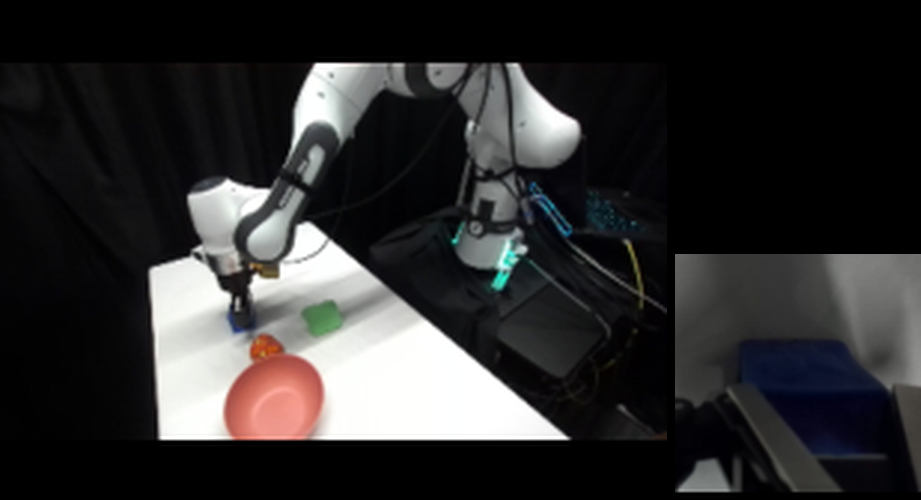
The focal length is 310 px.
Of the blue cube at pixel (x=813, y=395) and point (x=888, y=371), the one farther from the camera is point (x=888, y=371).
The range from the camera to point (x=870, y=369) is 18.3 cm.
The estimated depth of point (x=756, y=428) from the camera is 9.3 cm.
